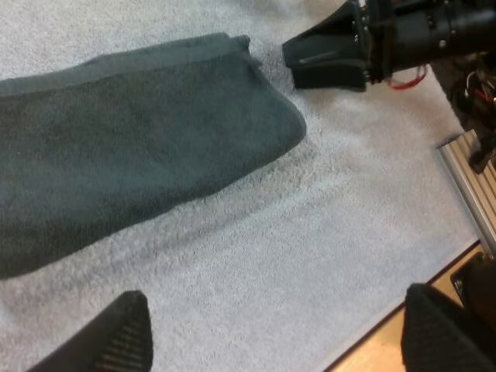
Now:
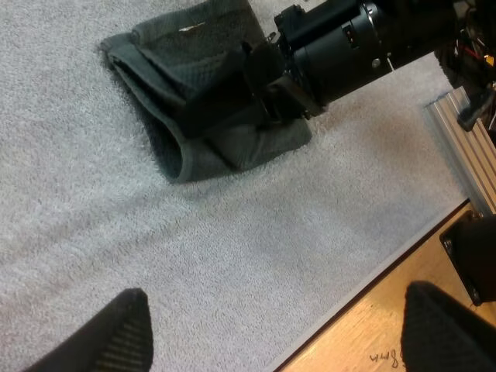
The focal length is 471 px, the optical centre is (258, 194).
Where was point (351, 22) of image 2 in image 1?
moved
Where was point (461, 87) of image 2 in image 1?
[472, 130]
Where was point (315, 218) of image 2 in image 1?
[328, 253]
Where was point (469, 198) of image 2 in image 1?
[479, 240]
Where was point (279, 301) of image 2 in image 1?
[291, 336]
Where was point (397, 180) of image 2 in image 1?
[408, 219]
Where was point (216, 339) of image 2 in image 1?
out of view
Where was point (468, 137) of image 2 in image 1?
[479, 179]
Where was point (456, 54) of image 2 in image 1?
[467, 96]
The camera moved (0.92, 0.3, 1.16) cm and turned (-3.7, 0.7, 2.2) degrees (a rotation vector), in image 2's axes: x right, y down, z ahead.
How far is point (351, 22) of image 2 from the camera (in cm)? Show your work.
Same point in image 1: it moved, so can't triangulate
Estimated depth ~ 27.1 cm
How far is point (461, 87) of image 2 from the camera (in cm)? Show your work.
Same point in image 1: (472, 130)
Lens distortion: small
Without the rotation = (472, 130) rotated by (3.7, -0.7, -2.2) degrees = (464, 91)
Parallax in y = 91 - 87 = 4 px, too small to triangulate
Estimated depth ~ 62.9 cm
